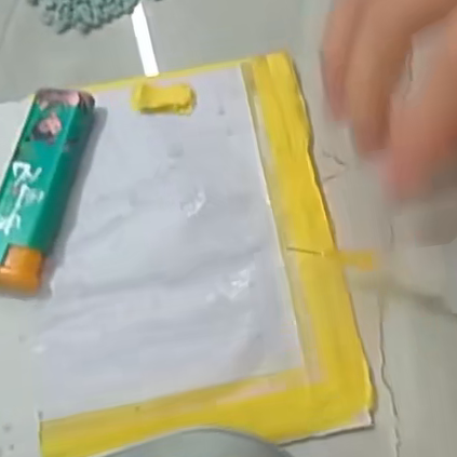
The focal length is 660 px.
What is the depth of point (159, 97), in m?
0.259
